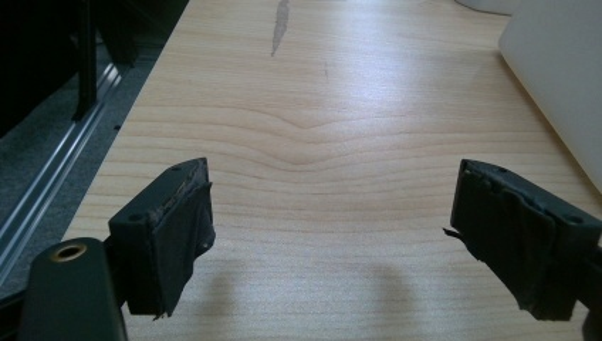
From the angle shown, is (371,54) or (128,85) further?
(128,85)

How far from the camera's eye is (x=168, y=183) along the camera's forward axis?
78 millimetres

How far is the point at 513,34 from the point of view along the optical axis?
20.8 centimetres

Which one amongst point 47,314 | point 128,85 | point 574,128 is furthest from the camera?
point 128,85

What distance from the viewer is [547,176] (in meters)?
0.160

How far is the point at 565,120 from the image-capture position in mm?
167

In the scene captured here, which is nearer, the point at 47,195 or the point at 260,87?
the point at 260,87

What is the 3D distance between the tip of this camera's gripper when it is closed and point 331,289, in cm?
4.3

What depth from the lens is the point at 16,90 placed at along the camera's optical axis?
2.598 feet

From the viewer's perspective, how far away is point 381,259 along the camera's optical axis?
0.125 metres

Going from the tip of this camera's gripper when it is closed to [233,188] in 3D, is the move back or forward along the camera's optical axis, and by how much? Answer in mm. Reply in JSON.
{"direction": "forward", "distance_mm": 29}

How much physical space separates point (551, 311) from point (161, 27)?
1.261 meters

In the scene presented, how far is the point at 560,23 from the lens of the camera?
0.565 ft

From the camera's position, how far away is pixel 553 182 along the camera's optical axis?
0.158m

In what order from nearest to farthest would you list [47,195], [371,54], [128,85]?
1. [371,54]
2. [47,195]
3. [128,85]

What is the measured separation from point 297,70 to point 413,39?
104 millimetres

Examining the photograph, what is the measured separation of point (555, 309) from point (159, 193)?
0.095 meters

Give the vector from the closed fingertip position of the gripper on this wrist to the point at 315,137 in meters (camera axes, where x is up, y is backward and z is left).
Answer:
(0.020, -0.053, 0.002)

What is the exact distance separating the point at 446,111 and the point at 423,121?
20 millimetres

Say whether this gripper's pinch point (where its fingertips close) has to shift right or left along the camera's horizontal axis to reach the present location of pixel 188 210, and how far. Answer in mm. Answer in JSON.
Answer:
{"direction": "left", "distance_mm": 39}

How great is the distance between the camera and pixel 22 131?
893mm

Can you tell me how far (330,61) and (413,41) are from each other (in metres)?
0.076

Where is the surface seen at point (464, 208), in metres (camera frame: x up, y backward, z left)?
(-0.011, -0.091, -0.048)

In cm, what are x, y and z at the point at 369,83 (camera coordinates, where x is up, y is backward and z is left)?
(5.6, -19.8, -4.4)

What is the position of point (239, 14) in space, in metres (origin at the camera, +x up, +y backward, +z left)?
(0.121, -0.237, 0.048)

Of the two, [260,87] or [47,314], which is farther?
[260,87]

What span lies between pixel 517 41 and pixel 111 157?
254 millimetres
